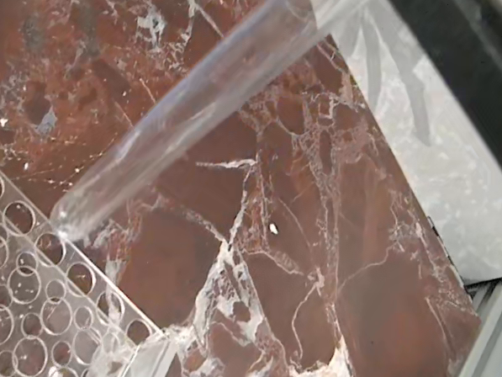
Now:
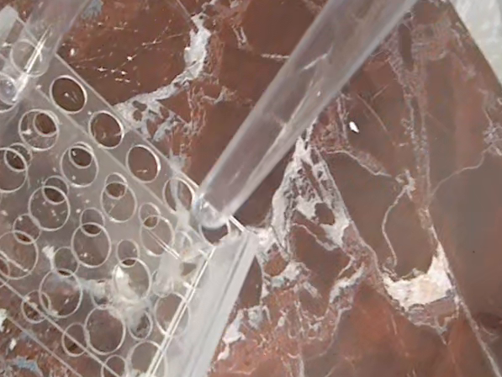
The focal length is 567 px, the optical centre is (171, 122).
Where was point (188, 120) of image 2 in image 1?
[126, 227]
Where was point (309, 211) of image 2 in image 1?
[228, 309]
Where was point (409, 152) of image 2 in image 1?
[322, 251]
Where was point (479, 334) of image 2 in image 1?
out of view
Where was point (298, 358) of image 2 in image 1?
out of view
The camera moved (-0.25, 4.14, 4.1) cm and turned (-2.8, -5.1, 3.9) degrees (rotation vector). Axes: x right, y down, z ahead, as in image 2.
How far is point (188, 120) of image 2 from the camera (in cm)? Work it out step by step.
In image 1: (126, 227)
Lens distortion: small, but non-square pixels can throw off triangulation
Depth by eye ≈ 28.4 cm
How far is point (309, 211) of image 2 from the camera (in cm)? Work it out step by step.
In image 1: (228, 309)
Lens distortion: small, but non-square pixels can throw off triangulation
Depth by eye ≈ 30.4 cm
